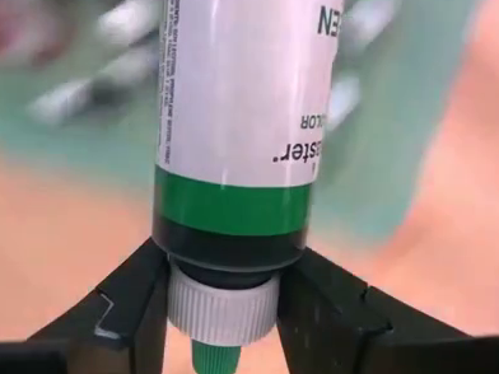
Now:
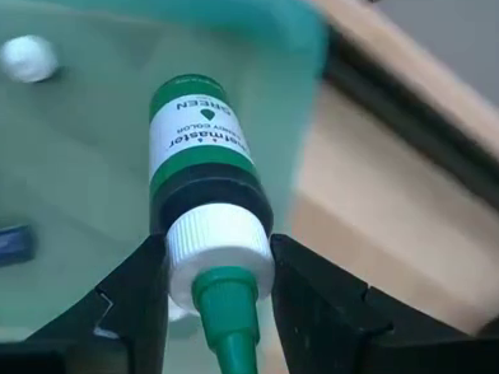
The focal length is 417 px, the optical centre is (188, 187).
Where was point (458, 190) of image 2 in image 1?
out of view
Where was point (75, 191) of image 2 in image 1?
hidden
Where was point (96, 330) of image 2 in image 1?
on the gripper
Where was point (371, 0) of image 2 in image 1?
out of view
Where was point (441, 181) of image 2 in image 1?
out of view
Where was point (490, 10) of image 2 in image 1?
out of view
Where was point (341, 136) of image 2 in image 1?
out of view
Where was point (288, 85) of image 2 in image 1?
out of view
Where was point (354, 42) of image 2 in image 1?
out of view
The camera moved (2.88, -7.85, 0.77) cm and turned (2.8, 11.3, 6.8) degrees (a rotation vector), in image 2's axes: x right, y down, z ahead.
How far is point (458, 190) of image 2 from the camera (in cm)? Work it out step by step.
In image 1: out of view, so can't triangulate
Depth by eye ≈ 23.6 cm
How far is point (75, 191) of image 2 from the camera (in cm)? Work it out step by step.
In image 1: hidden, so can't triangulate
Depth by eye ≈ 21.5 cm
